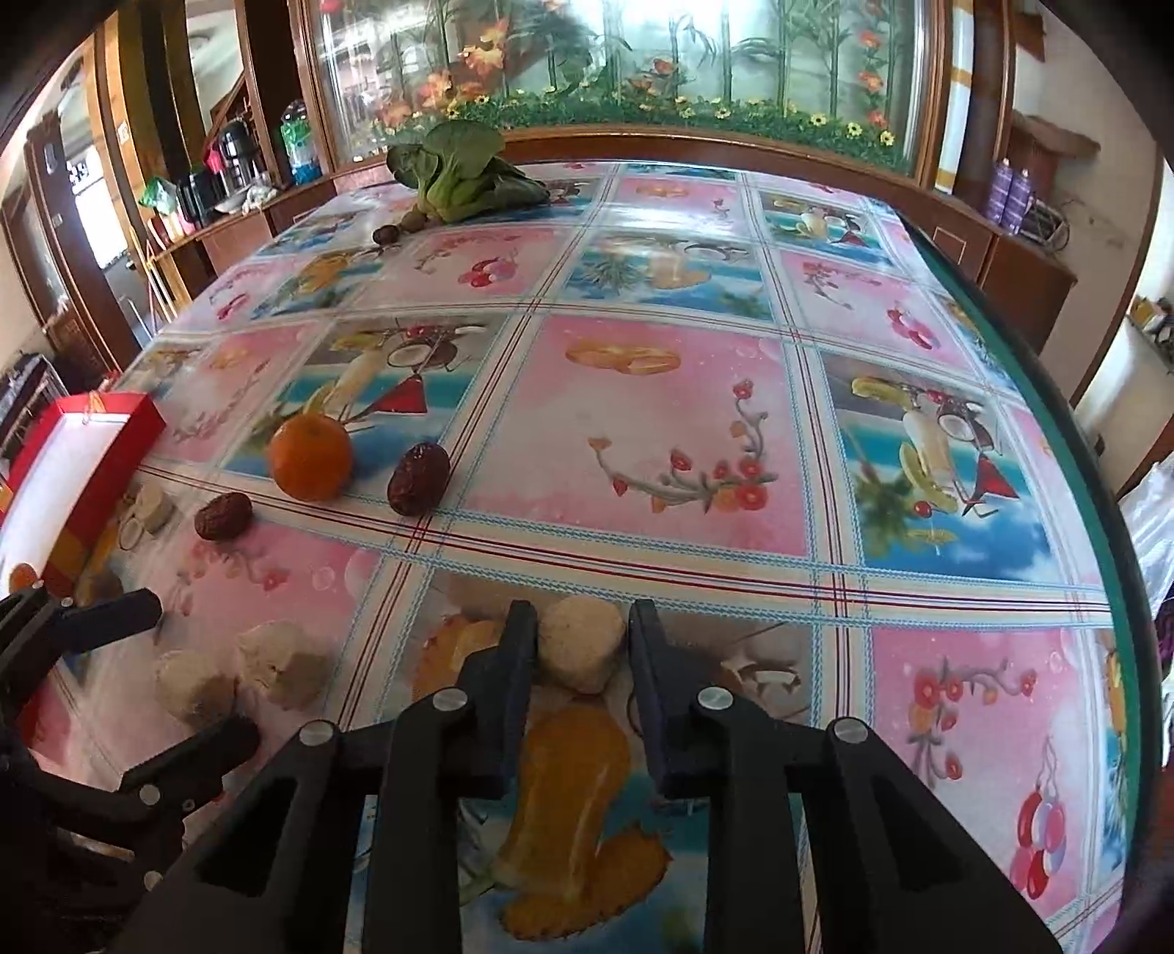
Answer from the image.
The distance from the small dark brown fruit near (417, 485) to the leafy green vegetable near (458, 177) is 13.4 inches.
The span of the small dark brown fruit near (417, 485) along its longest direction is 1.1 inches.
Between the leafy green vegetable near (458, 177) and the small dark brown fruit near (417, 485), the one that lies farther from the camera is the leafy green vegetable.
